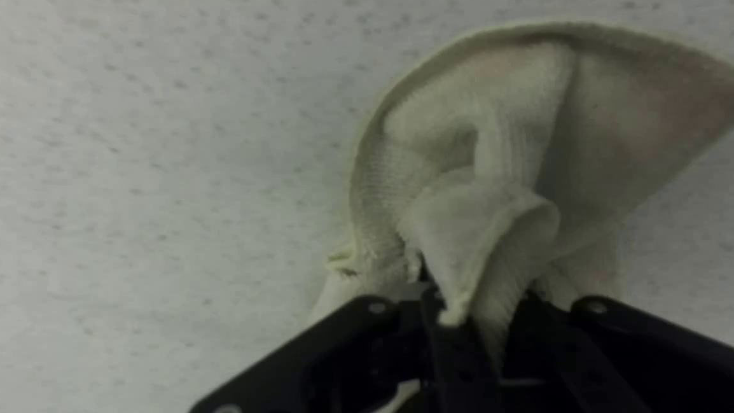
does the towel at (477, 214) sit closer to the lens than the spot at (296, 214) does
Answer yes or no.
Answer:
Yes.
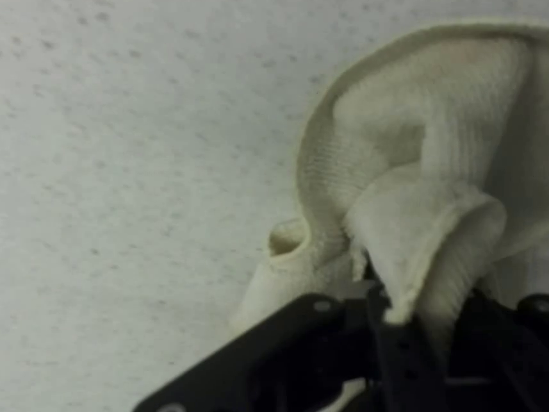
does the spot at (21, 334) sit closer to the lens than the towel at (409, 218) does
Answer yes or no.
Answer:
No.
